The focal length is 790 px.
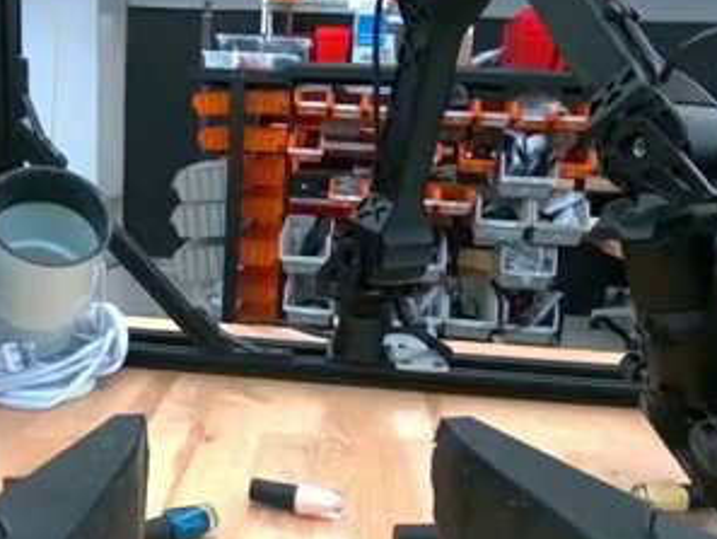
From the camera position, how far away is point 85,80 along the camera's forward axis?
4874 millimetres

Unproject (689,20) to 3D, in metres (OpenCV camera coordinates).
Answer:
(1.884, -1.446, 5.084)

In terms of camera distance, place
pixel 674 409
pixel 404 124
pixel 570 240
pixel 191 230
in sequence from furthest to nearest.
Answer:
pixel 191 230
pixel 570 240
pixel 404 124
pixel 674 409

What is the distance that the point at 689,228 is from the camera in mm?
513

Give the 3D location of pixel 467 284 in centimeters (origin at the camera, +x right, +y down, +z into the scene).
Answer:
(30.1, 4.6, 238.2)

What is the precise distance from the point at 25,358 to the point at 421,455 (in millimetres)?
340

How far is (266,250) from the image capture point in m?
2.609

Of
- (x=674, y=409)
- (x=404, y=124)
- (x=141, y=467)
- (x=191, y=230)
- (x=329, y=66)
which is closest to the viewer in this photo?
(x=141, y=467)

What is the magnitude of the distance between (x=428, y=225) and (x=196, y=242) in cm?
211.5

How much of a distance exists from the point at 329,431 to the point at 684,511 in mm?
253

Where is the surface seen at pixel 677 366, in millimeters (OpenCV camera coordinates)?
(194, 62, 531)

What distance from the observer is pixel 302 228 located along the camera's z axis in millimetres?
2594

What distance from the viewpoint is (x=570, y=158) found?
2.356m

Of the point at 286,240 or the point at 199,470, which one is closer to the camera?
the point at 199,470

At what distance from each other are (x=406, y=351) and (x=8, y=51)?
471 millimetres

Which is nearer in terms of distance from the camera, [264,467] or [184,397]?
[264,467]

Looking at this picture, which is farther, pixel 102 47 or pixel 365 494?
pixel 102 47

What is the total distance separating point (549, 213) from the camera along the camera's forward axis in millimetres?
2324

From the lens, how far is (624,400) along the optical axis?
764 millimetres

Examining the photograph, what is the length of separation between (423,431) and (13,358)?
1.153ft

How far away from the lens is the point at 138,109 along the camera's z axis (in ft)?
12.820

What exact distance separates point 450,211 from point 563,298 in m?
0.427

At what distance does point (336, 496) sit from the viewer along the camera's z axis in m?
0.501
